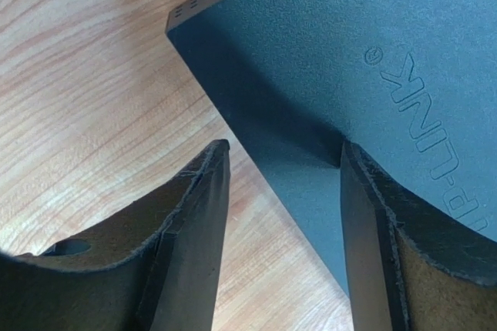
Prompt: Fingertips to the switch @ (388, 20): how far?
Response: 5.0cm

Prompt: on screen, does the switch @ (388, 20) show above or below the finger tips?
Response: above

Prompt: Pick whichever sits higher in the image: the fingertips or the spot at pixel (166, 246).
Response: the fingertips

